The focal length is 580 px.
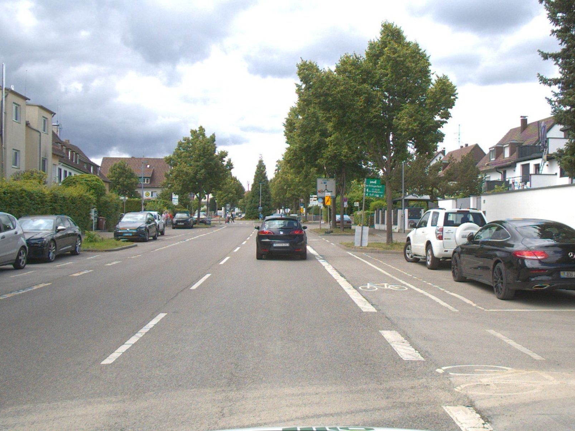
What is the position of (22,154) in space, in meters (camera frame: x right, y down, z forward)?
(-17.02, -3.71, 37.58)

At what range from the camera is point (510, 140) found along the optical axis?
217ft

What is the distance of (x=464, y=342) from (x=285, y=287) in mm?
5552

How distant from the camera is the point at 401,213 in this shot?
143 ft

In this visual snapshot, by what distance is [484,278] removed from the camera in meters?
11.5

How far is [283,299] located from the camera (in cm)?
1045

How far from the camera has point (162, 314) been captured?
8.95 metres

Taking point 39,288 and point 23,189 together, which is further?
point 23,189

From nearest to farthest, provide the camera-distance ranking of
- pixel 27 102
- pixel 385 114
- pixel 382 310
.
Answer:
pixel 382 310 < pixel 385 114 < pixel 27 102

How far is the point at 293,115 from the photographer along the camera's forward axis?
48649mm

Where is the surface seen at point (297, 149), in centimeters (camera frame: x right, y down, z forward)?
(76, -465, 4321)

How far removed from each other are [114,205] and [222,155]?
25.8 metres

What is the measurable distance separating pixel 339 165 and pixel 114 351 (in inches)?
1481

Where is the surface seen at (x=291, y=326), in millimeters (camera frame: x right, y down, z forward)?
(62, 1457, 8005)

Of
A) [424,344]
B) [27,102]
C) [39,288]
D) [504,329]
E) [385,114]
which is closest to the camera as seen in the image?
[424,344]

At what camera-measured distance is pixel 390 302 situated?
10.1 metres

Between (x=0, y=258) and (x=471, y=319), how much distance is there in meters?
12.4

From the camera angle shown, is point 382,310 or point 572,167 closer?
point 382,310

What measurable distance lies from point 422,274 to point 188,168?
55619 millimetres

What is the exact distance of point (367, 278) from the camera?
44.9 ft

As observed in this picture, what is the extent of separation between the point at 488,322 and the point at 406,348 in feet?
7.27

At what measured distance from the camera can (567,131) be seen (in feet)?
66.1

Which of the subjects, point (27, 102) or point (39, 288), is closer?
point (39, 288)
